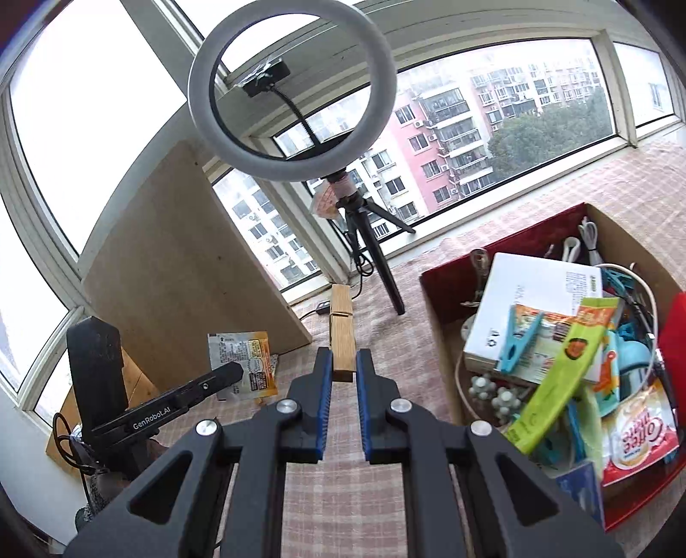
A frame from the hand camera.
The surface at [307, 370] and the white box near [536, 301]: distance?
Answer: Roughly 339 millimetres.
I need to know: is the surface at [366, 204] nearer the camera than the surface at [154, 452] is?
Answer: No.
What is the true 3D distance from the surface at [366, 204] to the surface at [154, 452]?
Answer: Roughly 391 millimetres.
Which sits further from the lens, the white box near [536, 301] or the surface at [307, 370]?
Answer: The surface at [307, 370].
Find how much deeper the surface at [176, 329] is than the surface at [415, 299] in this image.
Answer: Roughly 74 millimetres.
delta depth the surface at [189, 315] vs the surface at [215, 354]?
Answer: Roughly 235 millimetres.
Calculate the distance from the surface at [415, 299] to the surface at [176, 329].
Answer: Roughly 472 millimetres.
